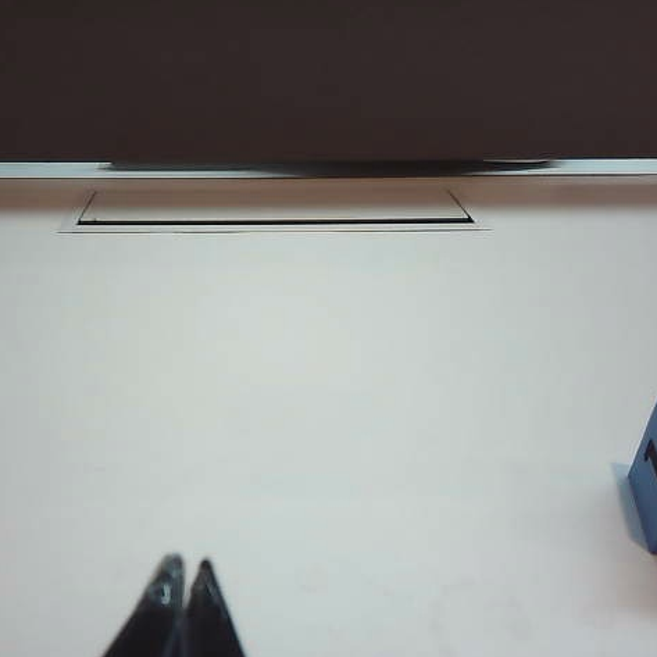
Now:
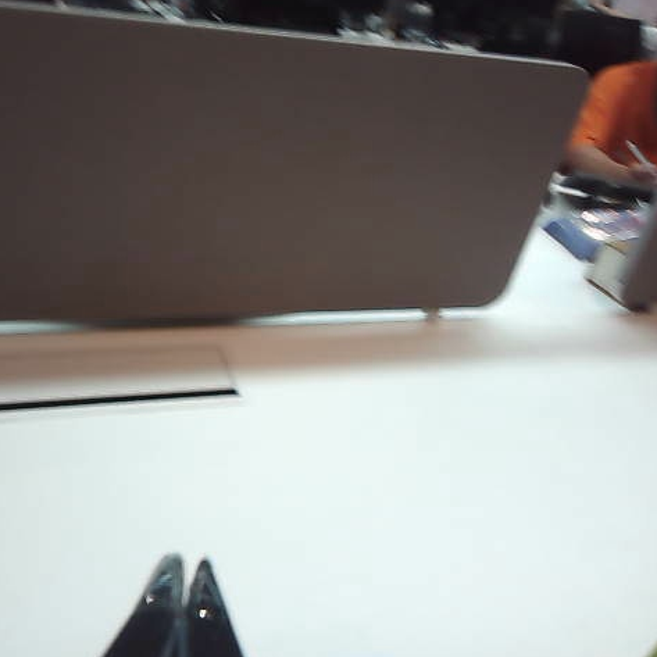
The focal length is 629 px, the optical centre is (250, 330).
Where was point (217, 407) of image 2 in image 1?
[454, 236]
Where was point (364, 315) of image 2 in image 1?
[639, 173]
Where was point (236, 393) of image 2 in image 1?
[480, 224]
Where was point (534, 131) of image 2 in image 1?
out of view
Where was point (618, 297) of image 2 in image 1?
out of view
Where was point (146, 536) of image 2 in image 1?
[382, 319]
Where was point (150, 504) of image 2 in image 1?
[385, 297]
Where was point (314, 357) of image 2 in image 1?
[576, 201]
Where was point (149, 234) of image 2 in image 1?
[385, 48]
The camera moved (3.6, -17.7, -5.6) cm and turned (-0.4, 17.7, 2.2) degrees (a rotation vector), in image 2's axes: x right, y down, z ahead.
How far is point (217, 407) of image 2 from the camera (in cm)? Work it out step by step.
Same point in image 1: (454, 236)
Lens distortion: small
With the camera's turn undone = (454, 236) rotated by (0.4, -17.7, -2.2) degrees = (249, 232)
Disparity in y = 232 - 407 = -175 px
Pixels from centre = 232 - 330 = -98 px
Depth = (focal length × move down - pixels from centre × move ahead) / disparity = (629 × (-17.7) - (-98) × (-5.6)) / (-175) = (-11133.3 - 548.8) / (-175) = -11682.1 / (-175) = 66.8 cm
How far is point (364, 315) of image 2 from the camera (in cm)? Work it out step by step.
Same point in image 1: (639, 173)
Lens distortion: small
With the camera's turn undone = (639, 173) rotated by (0.4, -17.7, -2.2) degrees = (402, 178)
Disparity in y = 178 - 315 = -137 px
Pixels from centre = 178 - 330 = -152 px
Depth = (focal length × move down - pixels from centre × move ahead) / disparity = (629 × (-17.7) - (-152) × (-5.6)) / (-137) = (-11133.3 - 851.2) / (-137) = -11984.5 / (-137) = 87.5 cm
